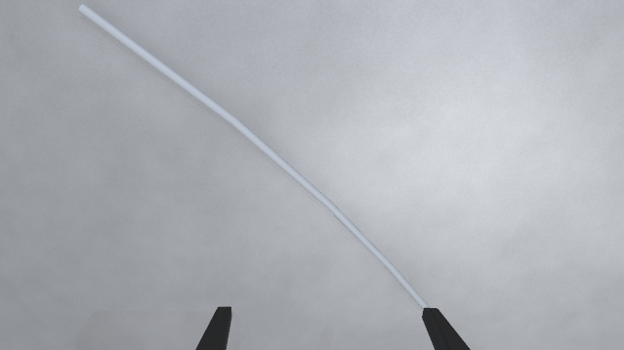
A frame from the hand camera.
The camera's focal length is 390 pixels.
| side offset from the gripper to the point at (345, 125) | Right 0.5 inches |
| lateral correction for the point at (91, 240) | Left 4.5 inches |
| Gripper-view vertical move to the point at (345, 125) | Up |
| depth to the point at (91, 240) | 7.9 inches |
